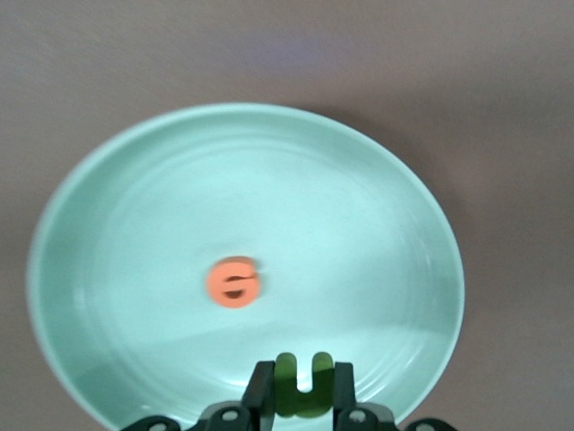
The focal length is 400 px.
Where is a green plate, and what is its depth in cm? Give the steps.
Pixel: (280, 187)
Edge pixels: (28, 271), (459, 257)
Apparent size = sqrt((459 - 28)^2 + (271 - 257)^2) = 431 px
Actual size: about 18.9 cm
Distance = focal length * actual size / apparent size = 400 * 18.9 / 431 = 17.5 cm
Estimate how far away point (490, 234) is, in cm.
20.9
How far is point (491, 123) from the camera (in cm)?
18.8
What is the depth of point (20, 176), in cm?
18.3
